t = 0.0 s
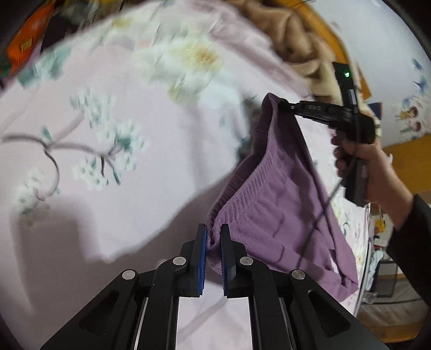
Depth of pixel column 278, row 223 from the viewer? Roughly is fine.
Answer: 9 inches
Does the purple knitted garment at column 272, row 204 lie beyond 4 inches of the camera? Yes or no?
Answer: yes
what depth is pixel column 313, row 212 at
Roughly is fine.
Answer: 11 inches
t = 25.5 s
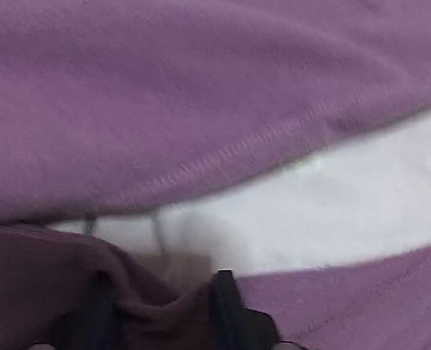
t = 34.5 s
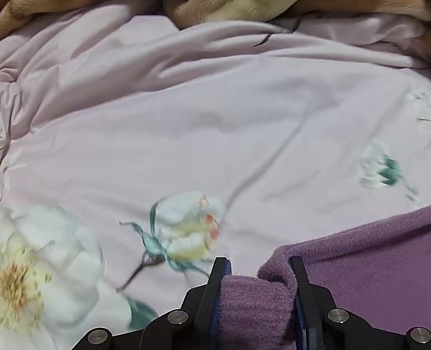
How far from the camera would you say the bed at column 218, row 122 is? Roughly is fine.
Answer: 10 inches
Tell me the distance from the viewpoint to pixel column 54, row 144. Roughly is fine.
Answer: 9 inches
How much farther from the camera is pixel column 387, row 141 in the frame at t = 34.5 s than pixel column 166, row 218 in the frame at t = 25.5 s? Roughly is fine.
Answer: 6 inches
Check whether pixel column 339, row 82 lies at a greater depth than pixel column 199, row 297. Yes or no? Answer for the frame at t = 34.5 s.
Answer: yes
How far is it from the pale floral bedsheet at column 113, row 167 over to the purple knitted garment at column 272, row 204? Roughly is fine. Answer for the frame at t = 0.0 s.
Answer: 8 inches
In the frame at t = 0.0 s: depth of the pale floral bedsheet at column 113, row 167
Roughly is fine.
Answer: 6 inches
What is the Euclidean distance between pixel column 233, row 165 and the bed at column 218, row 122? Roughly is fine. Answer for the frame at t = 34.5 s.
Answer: 2 inches
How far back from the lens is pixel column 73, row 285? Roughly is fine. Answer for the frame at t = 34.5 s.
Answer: 7 inches
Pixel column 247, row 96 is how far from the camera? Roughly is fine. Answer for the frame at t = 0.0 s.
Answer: 11 inches
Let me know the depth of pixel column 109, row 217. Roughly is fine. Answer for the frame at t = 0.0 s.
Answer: 5 inches
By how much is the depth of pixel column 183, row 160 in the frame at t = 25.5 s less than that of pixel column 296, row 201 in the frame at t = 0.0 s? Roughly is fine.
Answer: 6 inches
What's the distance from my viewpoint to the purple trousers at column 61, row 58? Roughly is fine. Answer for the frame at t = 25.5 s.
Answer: 4 inches
